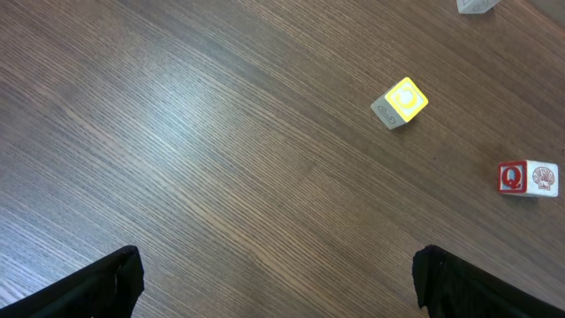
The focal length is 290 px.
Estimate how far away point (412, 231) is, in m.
0.26
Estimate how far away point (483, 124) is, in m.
0.28
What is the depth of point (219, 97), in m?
0.26
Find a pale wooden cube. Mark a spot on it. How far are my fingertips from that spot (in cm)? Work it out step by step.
Where the fingertips would meet: at (281, 261), depth ≈ 9.5 cm
Pale wooden cube: at (528, 177), depth ≈ 24.9 cm
Ahead = object depth - fingertip depth = 24.9 - 9.5 = 15.4 cm
Right of the fingertips ≈ 21.6 cm
Down from the fingertips ≈ -1.8 cm
Total distance = √(ahead² + right² + down²) = √(15.4² + 21.6² + (-1.8)²) = 26.6 cm
